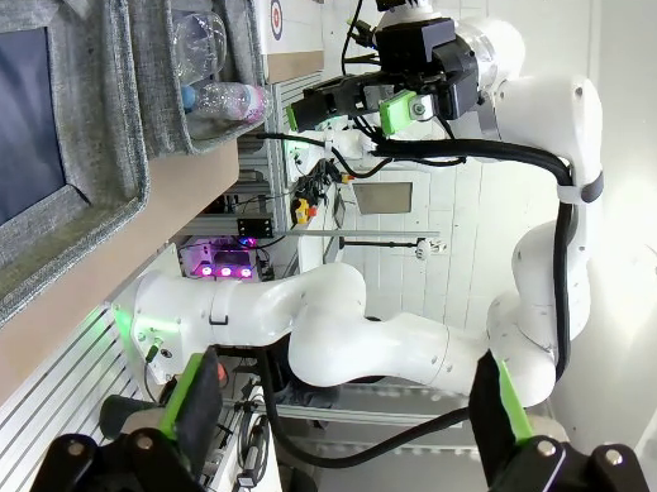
* **more distant of pixel (70, 485) / pixel (210, 249):** Pixel (210, 249)
* **range pixel (653, 386) to pixel (642, 315):** 0.4 m
* **which nearer pixel (612, 315) or pixel (653, 386):** Pixel (653, 386)
* **lens-to-pixel (577, 438) distance:** 2.7 m
* **pixel (24, 194) z-depth:** 0.4 m
* **Euclidean distance pixel (577, 438) to pixel (612, 315):** 0.9 m
* **pixel (642, 315) depth (from camera):** 2.1 m
* **Distance (pixel (70, 485), pixel (210, 249)):** 1.8 m
